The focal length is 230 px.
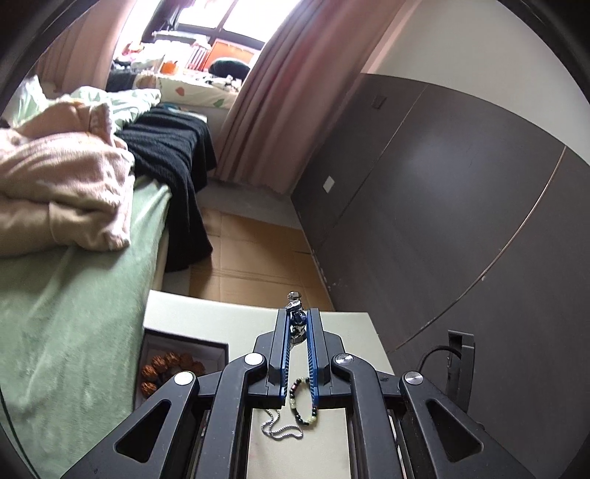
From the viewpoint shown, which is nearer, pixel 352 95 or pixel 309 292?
pixel 309 292

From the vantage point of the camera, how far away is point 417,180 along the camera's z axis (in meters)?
0.77

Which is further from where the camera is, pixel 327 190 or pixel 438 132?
pixel 327 190

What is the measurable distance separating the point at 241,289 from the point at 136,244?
62.3cm

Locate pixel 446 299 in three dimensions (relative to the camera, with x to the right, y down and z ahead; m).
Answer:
(0.480, 0.139, 0.604)

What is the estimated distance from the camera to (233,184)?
1.53m

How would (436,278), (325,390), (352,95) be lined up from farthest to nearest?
(352,95) → (436,278) → (325,390)

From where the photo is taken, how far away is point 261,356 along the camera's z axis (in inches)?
3.12

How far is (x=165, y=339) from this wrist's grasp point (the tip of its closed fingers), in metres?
0.18

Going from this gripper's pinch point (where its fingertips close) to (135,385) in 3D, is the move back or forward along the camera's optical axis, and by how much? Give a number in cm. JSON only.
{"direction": "forward", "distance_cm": 2.5}

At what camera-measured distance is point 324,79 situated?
1117 millimetres

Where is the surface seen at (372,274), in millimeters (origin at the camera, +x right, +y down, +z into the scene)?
(320, 77, 916)

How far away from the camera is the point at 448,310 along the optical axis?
1.927 ft

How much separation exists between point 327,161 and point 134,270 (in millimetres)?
1339

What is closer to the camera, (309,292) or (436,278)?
(436,278)

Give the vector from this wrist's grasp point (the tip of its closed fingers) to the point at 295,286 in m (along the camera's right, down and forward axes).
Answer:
(-0.008, 0.114, 0.962)

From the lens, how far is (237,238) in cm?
116.1

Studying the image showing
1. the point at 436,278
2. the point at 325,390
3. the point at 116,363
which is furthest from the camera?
the point at 436,278

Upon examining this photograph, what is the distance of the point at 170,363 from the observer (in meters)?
0.20

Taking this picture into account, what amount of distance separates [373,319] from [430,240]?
39.1 cm

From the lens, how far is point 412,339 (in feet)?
2.25

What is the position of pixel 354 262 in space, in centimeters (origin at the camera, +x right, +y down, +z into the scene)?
(26.7, 3.0, 103.0)

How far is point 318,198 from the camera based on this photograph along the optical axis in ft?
4.65

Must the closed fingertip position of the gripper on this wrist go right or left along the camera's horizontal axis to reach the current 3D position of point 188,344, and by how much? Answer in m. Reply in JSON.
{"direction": "left", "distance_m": 0.123}

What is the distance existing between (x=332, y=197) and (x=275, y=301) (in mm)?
694

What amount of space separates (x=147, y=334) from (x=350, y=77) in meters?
1.65

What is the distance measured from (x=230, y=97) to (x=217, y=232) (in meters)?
0.91
